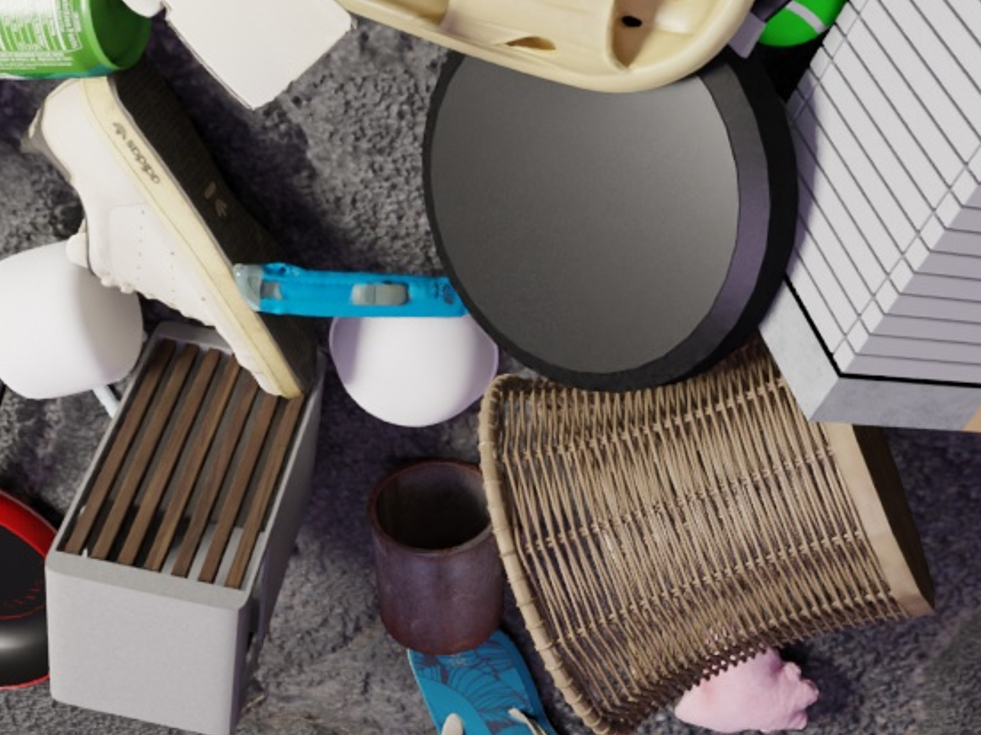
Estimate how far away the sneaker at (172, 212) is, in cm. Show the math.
Edges: (66, 80), (282, 398)
Actual size parallel to the image plane ≈ 23.0 cm
Apparent size = √((282 − 66)² + (398 − 80)²) = 384 px
Focal length ≈ 1630 px
Distance from the camera = focal length × actual size ÷ apparent size = 1630 × 23.0 ÷ 384 = 97.6 cm
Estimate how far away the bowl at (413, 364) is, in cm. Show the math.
Edges: (335, 371), (498, 367)
Actual size parallel to the image plane ≈ 10.3 cm
Apparent size = √((498 − 335)² + (371 − 367)²) = 163 px
Distance from the camera = focal length × actual size ÷ apparent size = 1630 × 10.3 ÷ 163 = 103.0 cm
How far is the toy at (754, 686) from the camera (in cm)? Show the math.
Edges: (681, 697), (818, 696)
Actual size parallel to the image plane ≈ 9.8 cm
Apparent size = √((818 − 681)² + (697 − 696)²) = 137 px
Distance from the camera = focal length × actual size ÷ apparent size = 1630 × 9.8 ÷ 137 = 116.6 cm
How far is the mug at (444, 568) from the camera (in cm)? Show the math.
Edges: (428, 458), (446, 655)
Actual size parallel to the image plane ≈ 13.5 cm
Apparent size = √((446 − 428)² + (655 − 458)²) = 198 px
Distance from the camera = focal length × actual size ÷ apparent size = 1630 × 13.5 ÷ 198 = 111.1 cm
